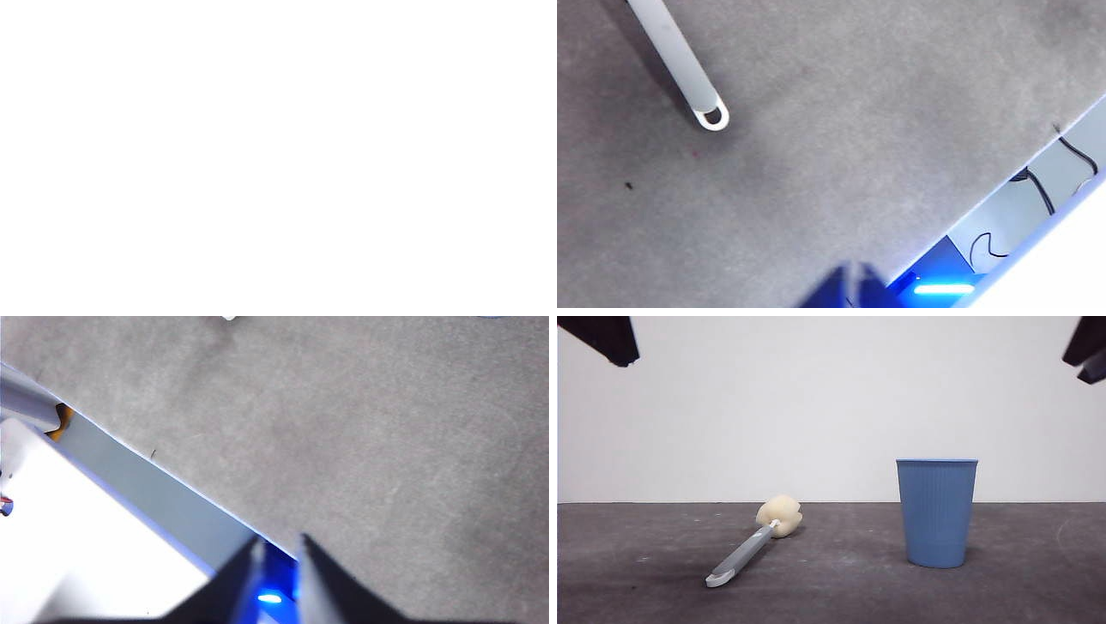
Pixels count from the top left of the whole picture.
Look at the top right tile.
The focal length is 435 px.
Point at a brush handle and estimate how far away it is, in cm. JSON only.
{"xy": [669, 51], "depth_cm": 27.2}
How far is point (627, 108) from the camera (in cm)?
27.8
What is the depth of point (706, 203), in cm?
28.2
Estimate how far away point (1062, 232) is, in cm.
34.3
